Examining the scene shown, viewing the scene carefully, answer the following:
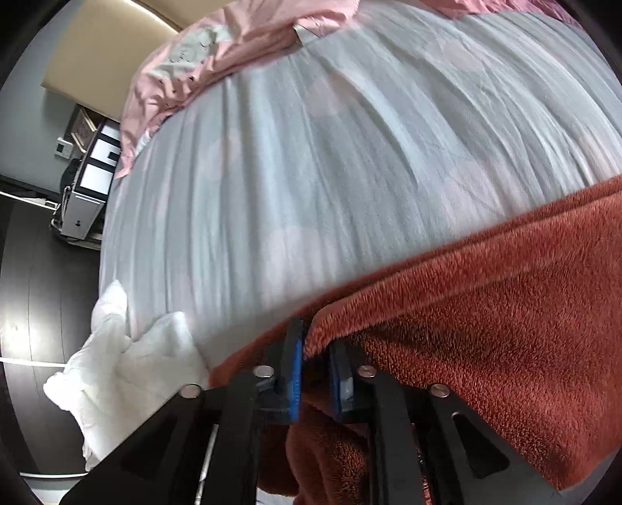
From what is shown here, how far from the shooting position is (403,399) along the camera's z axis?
5.8cm

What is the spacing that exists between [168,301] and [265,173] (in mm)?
187

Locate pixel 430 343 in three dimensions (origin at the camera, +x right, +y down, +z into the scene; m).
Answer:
(0.056, 0.036, 0.098)

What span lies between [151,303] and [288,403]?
0.30m

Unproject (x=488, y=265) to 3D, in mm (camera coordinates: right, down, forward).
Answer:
(75, 0, 82)

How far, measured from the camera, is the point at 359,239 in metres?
0.16

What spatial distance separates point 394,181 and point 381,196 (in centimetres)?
1.5

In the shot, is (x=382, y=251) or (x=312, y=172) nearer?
(x=382, y=251)

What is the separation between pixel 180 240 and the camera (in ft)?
0.84

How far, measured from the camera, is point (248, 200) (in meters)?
0.21

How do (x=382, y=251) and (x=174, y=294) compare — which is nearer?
(x=382, y=251)

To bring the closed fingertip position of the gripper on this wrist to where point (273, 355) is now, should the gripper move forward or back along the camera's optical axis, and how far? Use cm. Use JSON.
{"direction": "back", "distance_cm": 4.4}

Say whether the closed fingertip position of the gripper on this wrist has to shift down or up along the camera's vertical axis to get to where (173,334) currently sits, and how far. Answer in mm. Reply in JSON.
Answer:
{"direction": "down", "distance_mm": 37}

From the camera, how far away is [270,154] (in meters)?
0.21

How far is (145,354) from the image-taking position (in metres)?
0.22

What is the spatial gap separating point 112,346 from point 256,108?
35.3 centimetres

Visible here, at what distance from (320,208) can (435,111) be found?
0.416ft

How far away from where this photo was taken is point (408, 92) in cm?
15.7

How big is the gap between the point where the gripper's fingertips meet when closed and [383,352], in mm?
44

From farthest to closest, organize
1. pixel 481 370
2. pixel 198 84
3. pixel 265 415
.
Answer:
pixel 198 84, pixel 481 370, pixel 265 415

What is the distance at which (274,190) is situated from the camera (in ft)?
0.66

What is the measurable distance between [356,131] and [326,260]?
0.11 metres

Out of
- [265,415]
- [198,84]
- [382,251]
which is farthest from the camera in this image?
[198,84]

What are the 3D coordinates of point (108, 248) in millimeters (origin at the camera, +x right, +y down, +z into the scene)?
(-482, -39, 426)

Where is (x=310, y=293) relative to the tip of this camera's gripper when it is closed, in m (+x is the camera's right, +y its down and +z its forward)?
(0.000, -0.015, 0.040)

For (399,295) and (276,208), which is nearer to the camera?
(399,295)

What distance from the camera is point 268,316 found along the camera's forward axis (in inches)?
7.20
